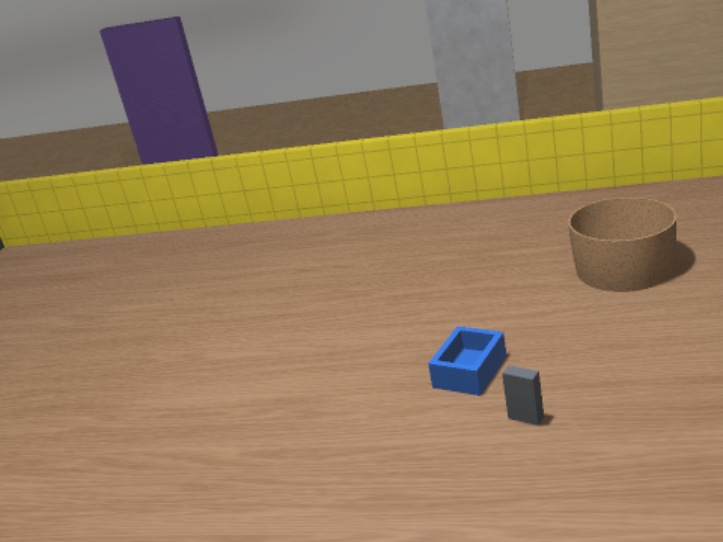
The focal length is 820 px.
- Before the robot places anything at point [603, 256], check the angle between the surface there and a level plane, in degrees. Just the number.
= 87
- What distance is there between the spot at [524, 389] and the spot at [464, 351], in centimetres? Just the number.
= 14.7
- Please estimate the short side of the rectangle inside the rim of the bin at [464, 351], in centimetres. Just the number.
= 4.1
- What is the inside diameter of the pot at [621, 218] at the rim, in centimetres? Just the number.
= 12.4
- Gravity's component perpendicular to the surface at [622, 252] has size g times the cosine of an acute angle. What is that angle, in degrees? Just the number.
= 88
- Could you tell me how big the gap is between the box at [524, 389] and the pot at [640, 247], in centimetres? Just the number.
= 24.7
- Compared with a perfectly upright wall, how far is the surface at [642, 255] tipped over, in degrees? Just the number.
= 3
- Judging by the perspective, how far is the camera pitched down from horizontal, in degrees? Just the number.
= 26
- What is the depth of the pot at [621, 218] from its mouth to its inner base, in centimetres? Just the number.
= 6.7
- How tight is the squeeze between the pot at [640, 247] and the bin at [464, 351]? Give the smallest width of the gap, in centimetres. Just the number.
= 16.9
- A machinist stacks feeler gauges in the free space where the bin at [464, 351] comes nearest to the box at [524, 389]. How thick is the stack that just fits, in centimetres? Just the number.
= 4.5
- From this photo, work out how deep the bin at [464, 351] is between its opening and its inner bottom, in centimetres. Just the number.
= 2.4
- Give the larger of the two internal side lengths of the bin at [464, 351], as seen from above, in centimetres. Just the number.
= 6.1
